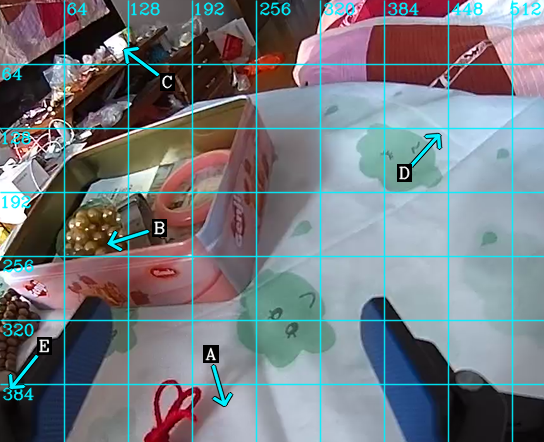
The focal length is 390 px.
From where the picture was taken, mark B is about 10 inches away.
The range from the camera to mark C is 55 inches.
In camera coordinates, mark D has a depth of 9 inches.
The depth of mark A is 6 inches.
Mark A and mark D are 7 inches apart.
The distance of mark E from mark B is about 8 inches.
